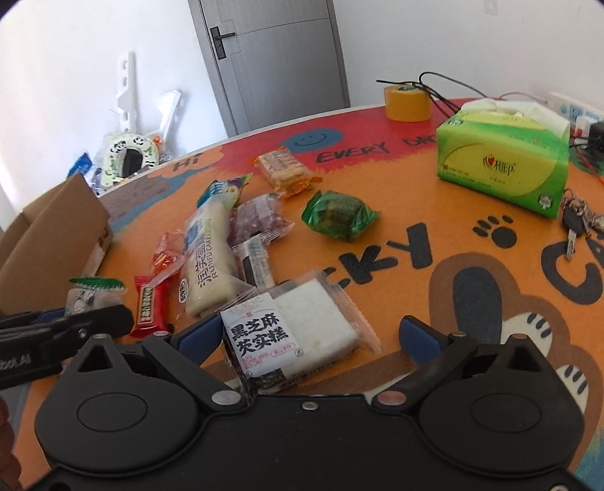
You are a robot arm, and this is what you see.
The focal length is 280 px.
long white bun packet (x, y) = [211, 261]
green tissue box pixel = [502, 162]
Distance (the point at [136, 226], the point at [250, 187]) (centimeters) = 16.0
